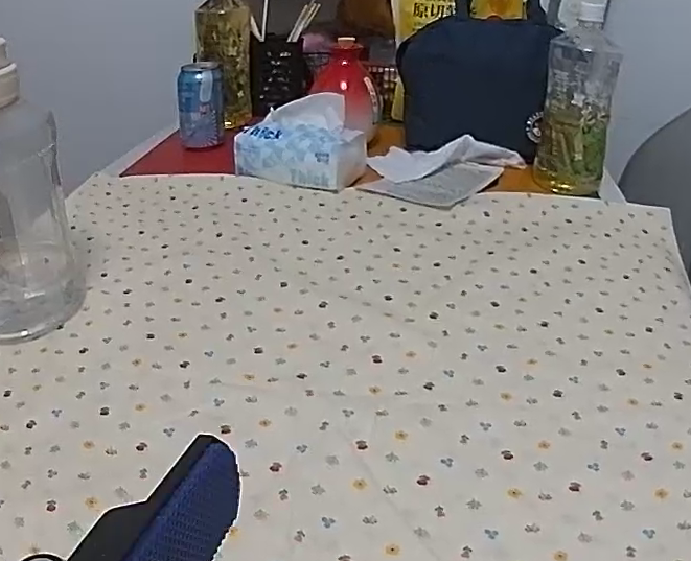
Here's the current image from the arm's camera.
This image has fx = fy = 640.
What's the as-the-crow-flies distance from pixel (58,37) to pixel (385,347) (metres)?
A string stretched from pixel (58,37) to pixel (385,347) would measure 1.12 metres.
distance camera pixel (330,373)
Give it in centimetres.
The camera is separated from pixel (330,373) by 45 centimetres.
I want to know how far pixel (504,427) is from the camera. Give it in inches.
Pixel (504,427) has a depth from the camera of 16 inches.
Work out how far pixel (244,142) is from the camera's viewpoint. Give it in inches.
The depth of pixel (244,142) is 29 inches.
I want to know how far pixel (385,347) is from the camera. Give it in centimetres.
The distance between the lens and pixel (385,347) is 48 centimetres.
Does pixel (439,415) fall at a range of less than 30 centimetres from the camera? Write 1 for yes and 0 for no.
0
